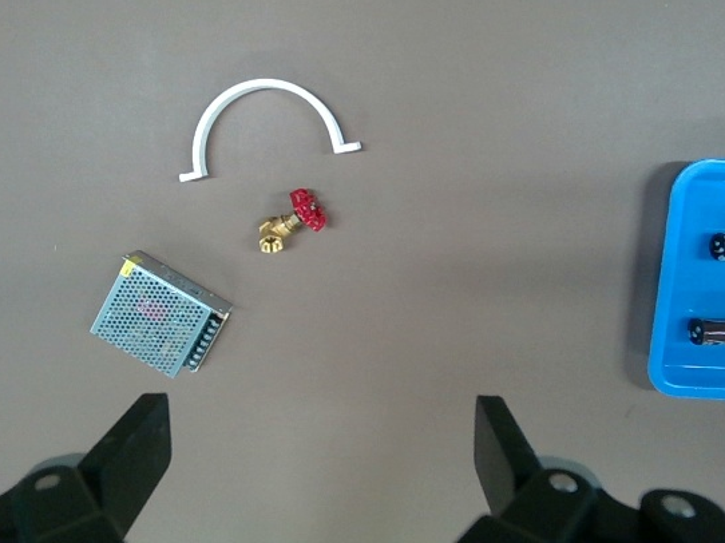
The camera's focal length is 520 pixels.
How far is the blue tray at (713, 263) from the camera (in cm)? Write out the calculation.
Actual size ≈ 26.4 cm
Endpoints: (713, 159), (713, 397)
Size in the image = 397 - 159 = 238 px
Depth = focal length * actual size / size in the image = 520 * 26.4 / 238 = 57.7 cm
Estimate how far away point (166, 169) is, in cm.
58.5
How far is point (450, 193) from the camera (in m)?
0.577
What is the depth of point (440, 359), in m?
0.610
